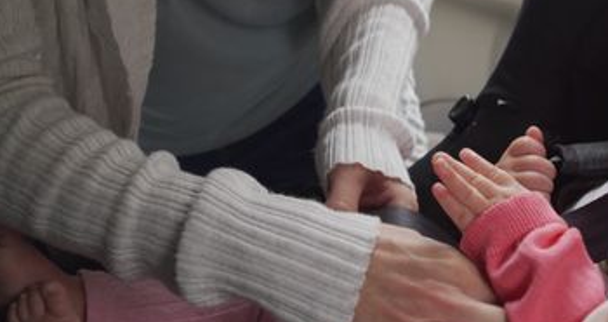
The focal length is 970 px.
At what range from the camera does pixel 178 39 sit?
1.01 metres

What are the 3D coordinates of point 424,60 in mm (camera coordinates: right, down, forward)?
(252, -210, 1998)

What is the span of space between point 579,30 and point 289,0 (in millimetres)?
319

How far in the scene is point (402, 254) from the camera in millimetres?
777

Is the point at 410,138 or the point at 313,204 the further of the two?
the point at 410,138

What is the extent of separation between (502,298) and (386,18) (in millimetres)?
363

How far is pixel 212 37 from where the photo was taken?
3.38 ft

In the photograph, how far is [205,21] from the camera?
102cm

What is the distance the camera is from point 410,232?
81cm

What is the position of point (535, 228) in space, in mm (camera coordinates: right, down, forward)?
(199, 58, 822)

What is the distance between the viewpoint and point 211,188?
76 cm

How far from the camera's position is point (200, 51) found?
40.4 inches

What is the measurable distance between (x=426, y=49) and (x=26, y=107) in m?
1.32

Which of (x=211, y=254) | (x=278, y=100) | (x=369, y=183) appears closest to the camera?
(x=211, y=254)

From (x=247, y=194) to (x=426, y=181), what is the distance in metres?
0.36

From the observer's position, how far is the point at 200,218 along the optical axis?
29.5 inches

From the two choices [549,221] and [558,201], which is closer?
[549,221]

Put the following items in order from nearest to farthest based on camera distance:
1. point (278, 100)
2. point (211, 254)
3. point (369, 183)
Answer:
point (211, 254) < point (369, 183) < point (278, 100)

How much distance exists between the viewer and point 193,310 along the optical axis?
3.32 feet

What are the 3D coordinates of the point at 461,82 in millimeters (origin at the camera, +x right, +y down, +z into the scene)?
(324, -161, 1971)

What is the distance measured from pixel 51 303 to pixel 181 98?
0.26 metres

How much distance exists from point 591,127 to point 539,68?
10 centimetres

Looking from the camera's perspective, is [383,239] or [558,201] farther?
[558,201]
